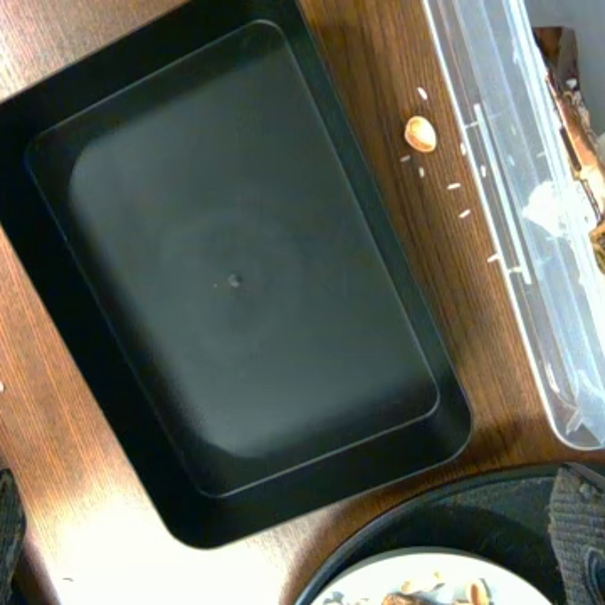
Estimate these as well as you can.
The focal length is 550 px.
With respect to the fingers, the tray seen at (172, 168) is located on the left.
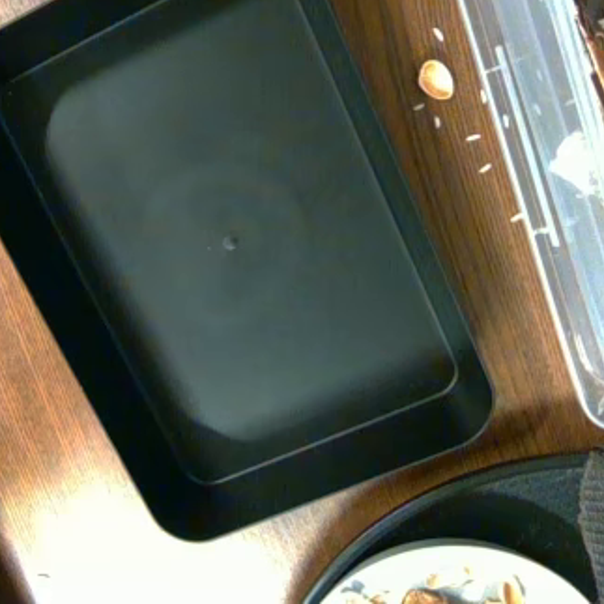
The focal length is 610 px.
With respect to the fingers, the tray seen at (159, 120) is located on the left.
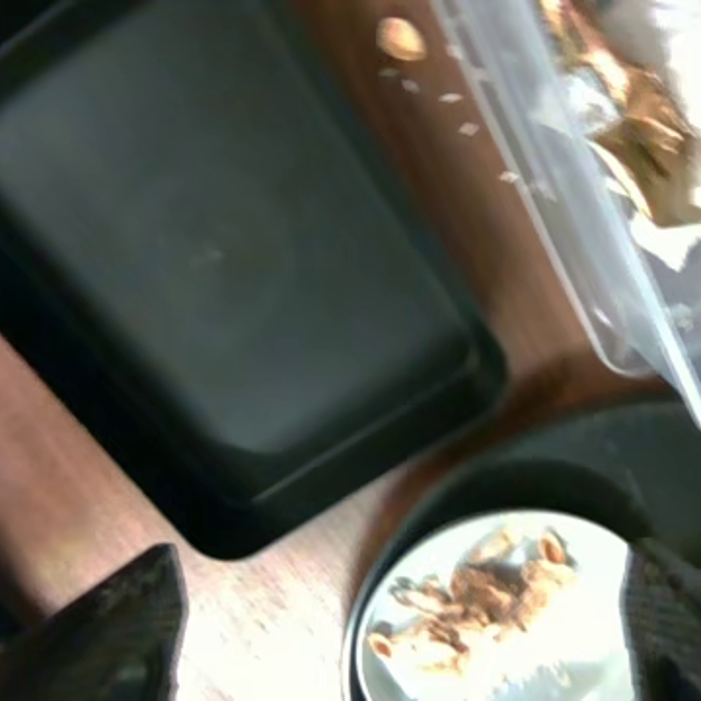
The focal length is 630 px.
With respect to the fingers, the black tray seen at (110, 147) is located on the left.
